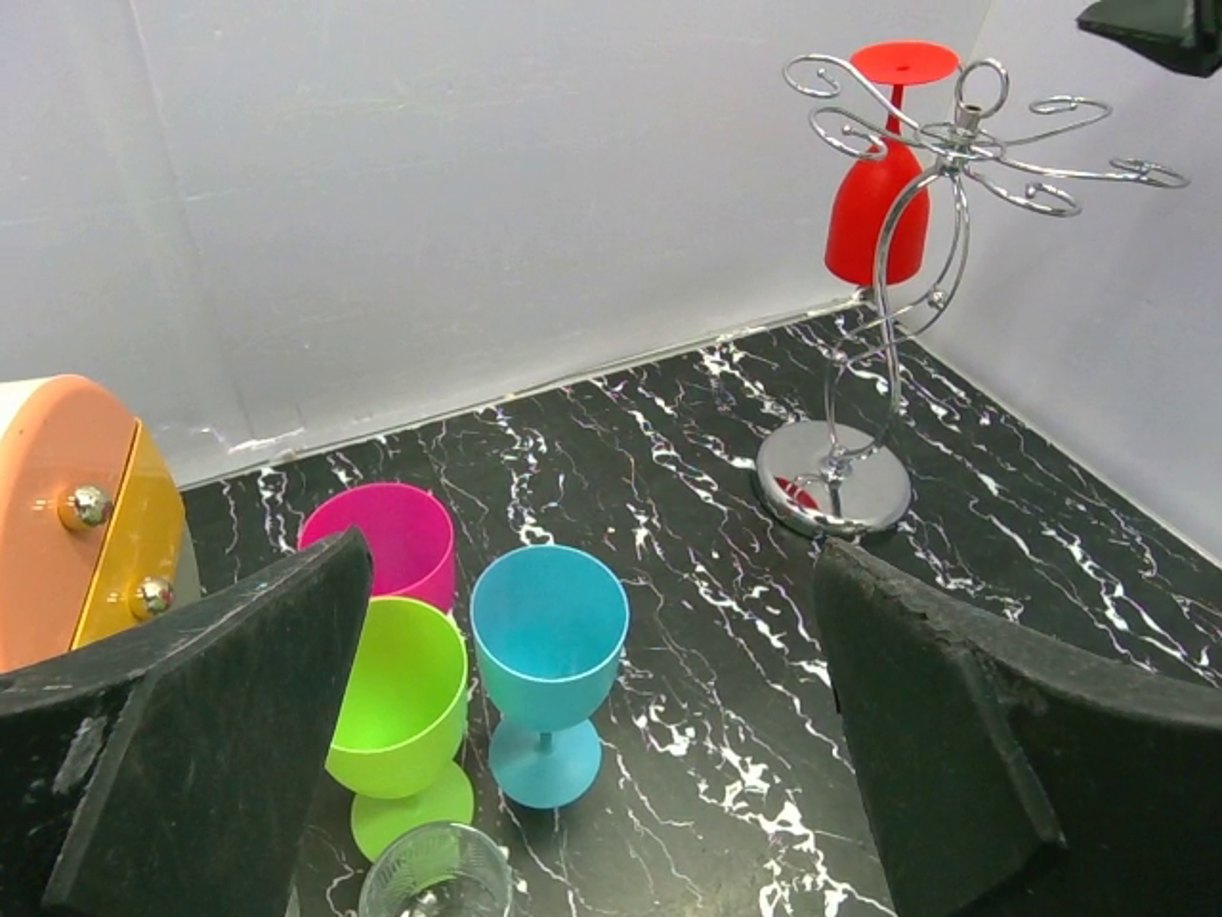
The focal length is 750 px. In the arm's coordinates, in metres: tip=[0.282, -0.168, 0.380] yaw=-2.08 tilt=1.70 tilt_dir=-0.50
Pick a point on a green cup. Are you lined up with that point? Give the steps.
Green cup: at (405, 705)
Where the gripper would land if lowered vertically: below the image
Error right in the image ≈ -0.080 m
Error up in the image ≈ 0.111 m
Image right, in the arm's axes = (cos(yaw), sin(yaw)) = (cos(-2.08), sin(-2.08)) = (-0.487, -0.873)
Image up, in the arm's axes = (-sin(yaw), cos(yaw)) = (0.873, -0.487)
Move = error right × image right + error up × image up = -0.080 × (-0.487, -0.873) + 0.111 × (0.873, -0.487) = (0.136, 0.016) m
Target = tip + move = (0.282, -0.168) + (0.136, 0.016) = (0.418, -0.152) m
Distance to move = √(0.136² + 0.016²) = 0.137 m
Lined up (within 0.02 m)? 0.137 ≥ 0.02, so no
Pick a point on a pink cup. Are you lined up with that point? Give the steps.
Pink cup: at (405, 524)
Where the gripper would land if lowered vertically: below the image
Error right in the image ≈ -0.096 m
Error up in the image ≈ 0.211 m
Image right, in the arm's axes = (cos(yaw), sin(yaw)) = (cos(-2.08), sin(-2.08)) = (-0.487, -0.873)
Image up, in the arm's axes = (-sin(yaw), cos(yaw)) = (0.873, -0.487)
Move = error right × image right + error up × image up = -0.096 × (-0.487, -0.873) + 0.211 × (0.873, -0.487) = (0.231, -0.019) m
Target = tip + move = (0.282, -0.168) + (0.231, -0.019) = (0.513, -0.187) m
Distance to move = √(0.231² + (-0.019)²) = 0.232 m
Lined up (within 0.02 m)? 0.232 ≥ 0.02, so no
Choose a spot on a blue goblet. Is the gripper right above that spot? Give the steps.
Blue goblet: at (548, 606)
Where the gripper would land if lowered vertically: below the image
Error right in the image ≈ -0.007 m
Error up in the image ≈ 0.168 m
Image right, in the arm's axes = (cos(yaw), sin(yaw)) = (cos(-2.08), sin(-2.08)) = (-0.487, -0.873)
Image up, in the arm's axes = (-sin(yaw), cos(yaw)) = (0.873, -0.487)
Move = error right × image right + error up × image up = -0.007 × (-0.487, -0.873) + 0.168 × (0.873, -0.487) = (0.150, -0.076) m
Target = tip + move = (0.282, -0.168) + (0.150, -0.076) = (0.432, -0.244) m
Distance to move = √(0.150² + (-0.076)²) = 0.168 m
Lined up (within 0.02 m)? 0.168 ≥ 0.02, so no
